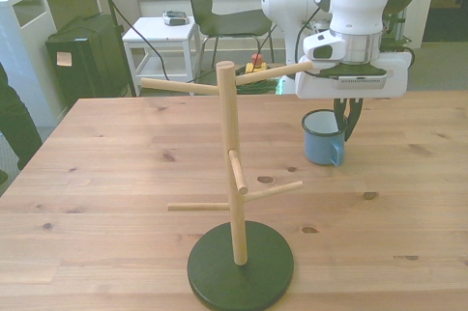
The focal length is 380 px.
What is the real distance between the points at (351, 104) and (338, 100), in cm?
2.5
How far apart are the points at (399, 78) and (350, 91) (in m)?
0.086
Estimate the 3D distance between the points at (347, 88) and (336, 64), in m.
0.056
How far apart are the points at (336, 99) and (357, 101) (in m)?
0.038
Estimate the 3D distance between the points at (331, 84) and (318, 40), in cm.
8.2
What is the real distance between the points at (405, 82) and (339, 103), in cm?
11.8
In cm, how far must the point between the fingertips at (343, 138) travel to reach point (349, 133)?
2.2
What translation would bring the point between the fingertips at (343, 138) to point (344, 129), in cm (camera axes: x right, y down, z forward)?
-0.4, -1.8, -2.2
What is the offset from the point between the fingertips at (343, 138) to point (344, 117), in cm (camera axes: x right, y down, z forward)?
-0.7, -4.2, -3.6
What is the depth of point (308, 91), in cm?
68.3
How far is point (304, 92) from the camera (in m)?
0.684
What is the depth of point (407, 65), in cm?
65.5
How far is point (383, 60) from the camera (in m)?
0.651
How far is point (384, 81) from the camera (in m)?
0.670
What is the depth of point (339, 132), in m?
0.732
